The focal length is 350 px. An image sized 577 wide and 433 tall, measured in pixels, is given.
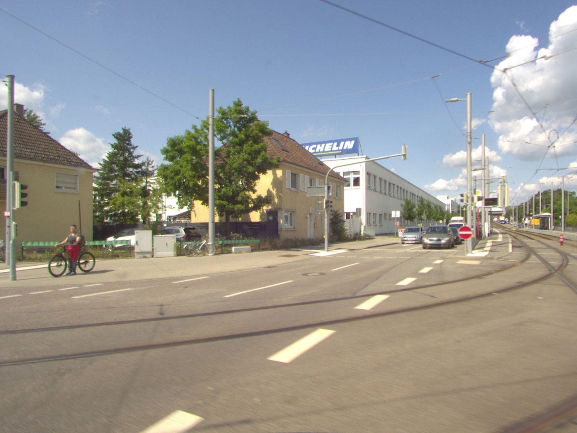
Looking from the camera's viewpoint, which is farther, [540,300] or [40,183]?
[40,183]

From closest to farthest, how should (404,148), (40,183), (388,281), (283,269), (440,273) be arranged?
(388,281)
(440,273)
(283,269)
(404,148)
(40,183)

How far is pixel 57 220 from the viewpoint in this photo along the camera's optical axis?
1082 inches

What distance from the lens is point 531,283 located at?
9249 mm

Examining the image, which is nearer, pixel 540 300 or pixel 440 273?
pixel 540 300

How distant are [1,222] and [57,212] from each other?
3.57 metres

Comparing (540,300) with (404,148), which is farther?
(404,148)

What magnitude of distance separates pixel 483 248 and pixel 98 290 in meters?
21.0

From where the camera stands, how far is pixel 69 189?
2853 cm

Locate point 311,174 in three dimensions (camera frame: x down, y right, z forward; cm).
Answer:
(-341, 193, 3015)

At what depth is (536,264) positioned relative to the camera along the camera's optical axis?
540 inches

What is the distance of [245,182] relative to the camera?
2382 cm

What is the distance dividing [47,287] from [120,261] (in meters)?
6.75

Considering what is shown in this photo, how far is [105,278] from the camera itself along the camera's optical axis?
474 inches

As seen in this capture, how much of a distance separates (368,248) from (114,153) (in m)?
36.4

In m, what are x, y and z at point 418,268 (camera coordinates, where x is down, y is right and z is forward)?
(1.82, 4.72, 12.70)

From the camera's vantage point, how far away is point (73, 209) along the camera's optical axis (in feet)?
93.6

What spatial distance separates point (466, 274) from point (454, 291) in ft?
11.5

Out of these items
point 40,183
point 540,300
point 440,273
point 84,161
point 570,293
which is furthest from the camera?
point 84,161

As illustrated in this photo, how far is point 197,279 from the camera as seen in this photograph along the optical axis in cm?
1141

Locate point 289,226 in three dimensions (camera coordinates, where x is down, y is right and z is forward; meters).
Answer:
(0.72, 0.05, 27.15)

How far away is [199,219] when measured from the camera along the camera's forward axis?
97.5 ft

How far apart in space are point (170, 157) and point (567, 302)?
21.2 m
